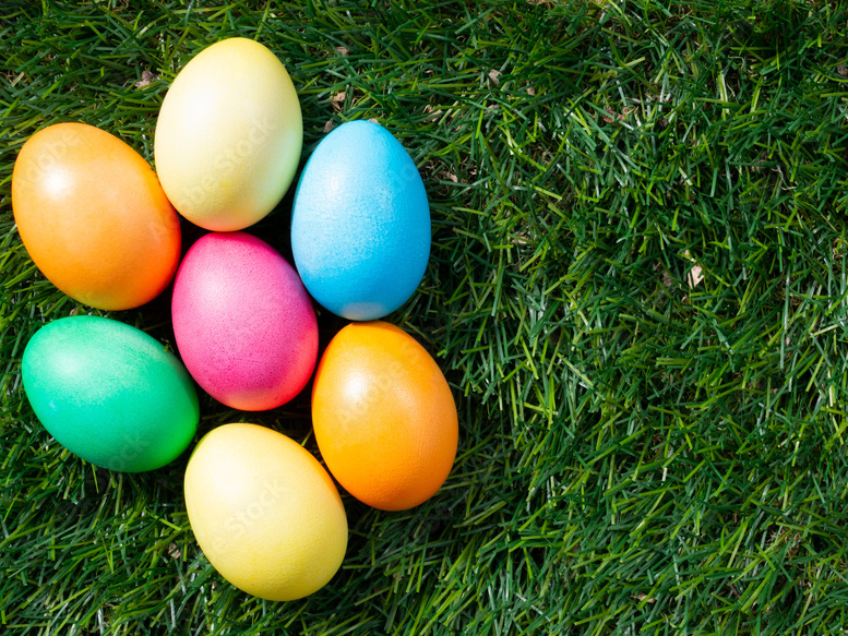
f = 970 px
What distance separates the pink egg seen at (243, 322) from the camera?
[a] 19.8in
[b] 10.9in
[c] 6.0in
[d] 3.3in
[b]
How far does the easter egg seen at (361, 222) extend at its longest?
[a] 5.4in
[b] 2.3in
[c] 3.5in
[b]
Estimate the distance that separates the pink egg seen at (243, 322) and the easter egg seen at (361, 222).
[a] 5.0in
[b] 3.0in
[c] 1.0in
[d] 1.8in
[d]
